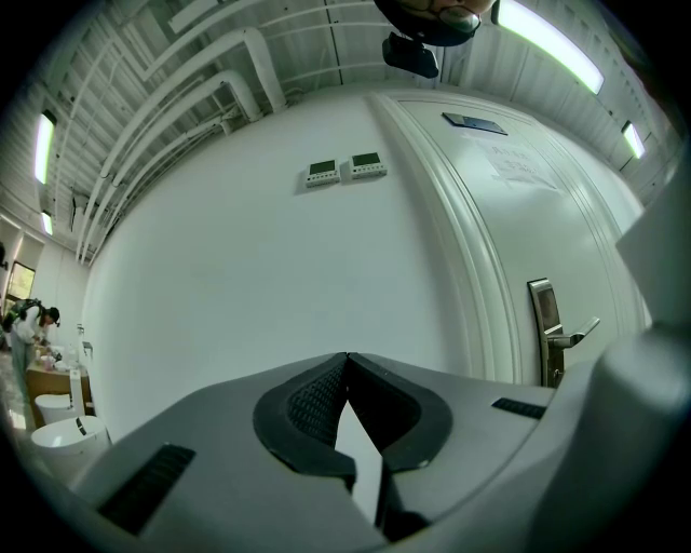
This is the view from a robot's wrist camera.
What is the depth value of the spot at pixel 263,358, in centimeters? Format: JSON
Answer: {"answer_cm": 24.7}
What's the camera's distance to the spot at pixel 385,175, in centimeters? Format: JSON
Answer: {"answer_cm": 34.0}
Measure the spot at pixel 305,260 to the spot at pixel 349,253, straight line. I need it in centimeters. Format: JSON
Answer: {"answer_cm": 8.3}
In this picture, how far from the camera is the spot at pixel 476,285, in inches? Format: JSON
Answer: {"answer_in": 8.1}
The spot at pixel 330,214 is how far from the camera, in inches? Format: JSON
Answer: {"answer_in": 12.7}
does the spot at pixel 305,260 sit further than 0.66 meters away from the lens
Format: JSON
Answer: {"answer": false}
